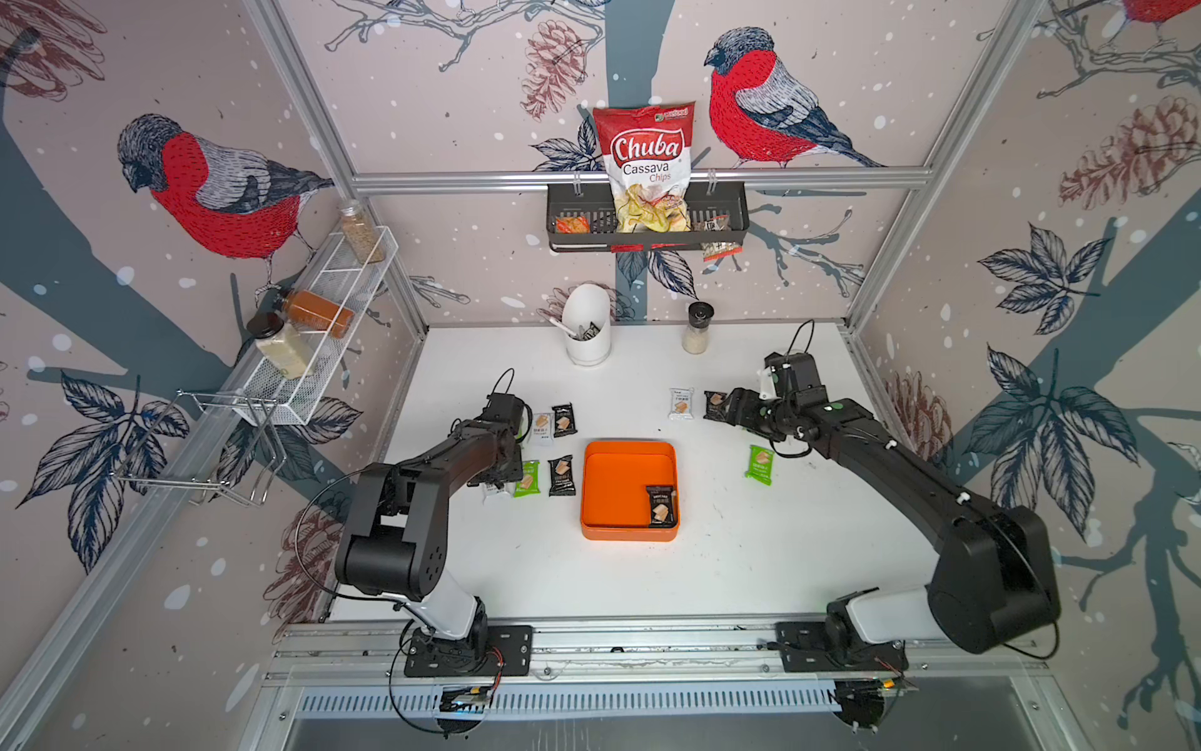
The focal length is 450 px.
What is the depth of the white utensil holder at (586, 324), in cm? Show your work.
Opposite edges: (586, 283), (586, 365)
True size: about 19.6 cm
Size in the image = 365 - 283 = 82 px
Depth = focal length * true size / size in the image = 450 * 19.6 / 82 = 107.6 cm
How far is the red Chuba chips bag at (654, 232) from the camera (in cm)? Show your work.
Opposite edges: (617, 232), (690, 232)
True size: about 14.6 cm
Size in the image = 690 - 617 = 73 px
Depth = focal length * true size / size in the image = 450 * 14.6 / 73 = 90.0 cm
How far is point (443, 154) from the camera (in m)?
0.925
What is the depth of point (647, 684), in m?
0.715
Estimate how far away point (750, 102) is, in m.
0.866
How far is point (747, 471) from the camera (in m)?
0.945
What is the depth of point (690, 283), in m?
1.209
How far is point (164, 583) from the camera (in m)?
0.604
